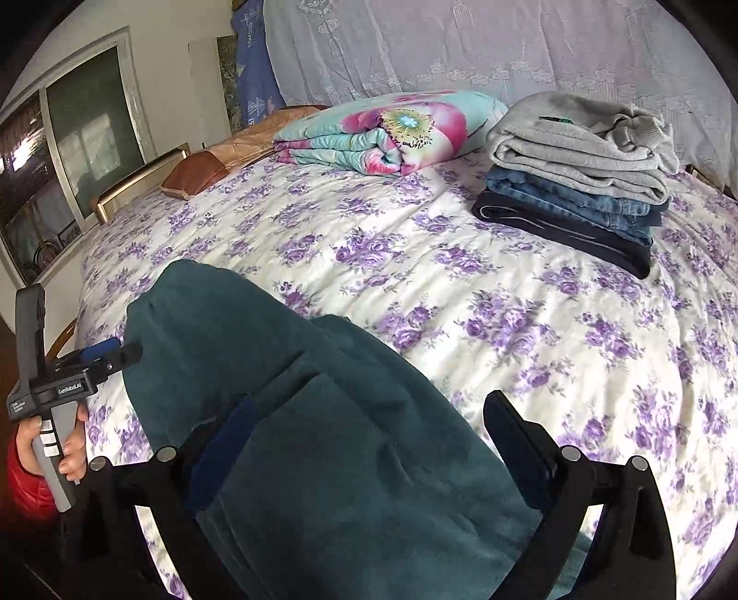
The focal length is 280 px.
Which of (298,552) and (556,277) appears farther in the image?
(556,277)

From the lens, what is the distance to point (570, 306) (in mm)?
205

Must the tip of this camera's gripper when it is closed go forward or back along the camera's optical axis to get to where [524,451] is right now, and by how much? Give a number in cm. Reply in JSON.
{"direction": "back", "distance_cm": 5.6}

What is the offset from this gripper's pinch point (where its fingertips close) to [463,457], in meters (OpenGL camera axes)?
(0.048, -0.038, -0.002)

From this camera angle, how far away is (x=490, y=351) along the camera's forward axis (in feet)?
0.630

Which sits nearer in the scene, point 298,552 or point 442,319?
point 298,552

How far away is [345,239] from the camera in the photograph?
11.84 inches

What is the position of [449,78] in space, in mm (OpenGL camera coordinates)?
(212, 635, -544)

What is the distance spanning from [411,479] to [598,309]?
8.51 inches

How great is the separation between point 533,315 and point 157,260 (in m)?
0.496

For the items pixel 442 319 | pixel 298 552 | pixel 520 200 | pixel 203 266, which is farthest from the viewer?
pixel 520 200

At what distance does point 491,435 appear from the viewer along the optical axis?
97mm

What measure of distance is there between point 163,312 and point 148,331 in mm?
25

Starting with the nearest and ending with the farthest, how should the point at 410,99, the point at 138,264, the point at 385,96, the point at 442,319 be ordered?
the point at 442,319 < the point at 138,264 < the point at 410,99 < the point at 385,96

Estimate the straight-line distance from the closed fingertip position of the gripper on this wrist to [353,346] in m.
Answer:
0.066

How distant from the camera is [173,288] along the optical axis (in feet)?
0.803

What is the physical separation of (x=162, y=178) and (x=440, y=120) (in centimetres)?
148.6

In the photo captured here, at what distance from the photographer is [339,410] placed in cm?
15.4

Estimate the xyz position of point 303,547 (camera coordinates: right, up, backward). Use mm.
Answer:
(-34, -116, -104)

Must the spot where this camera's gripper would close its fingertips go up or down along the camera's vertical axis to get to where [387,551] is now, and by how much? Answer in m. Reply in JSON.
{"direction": "down", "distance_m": 0.073}

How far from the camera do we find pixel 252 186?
48.4 centimetres

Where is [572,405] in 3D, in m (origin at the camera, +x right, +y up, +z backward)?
(0.132, -0.059, -0.146)

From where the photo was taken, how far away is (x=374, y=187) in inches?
14.93

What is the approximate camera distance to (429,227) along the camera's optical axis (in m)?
0.316

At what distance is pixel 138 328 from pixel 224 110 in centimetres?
168.5

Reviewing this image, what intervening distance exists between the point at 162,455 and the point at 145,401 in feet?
0.580

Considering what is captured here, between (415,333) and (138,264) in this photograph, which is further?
(138,264)
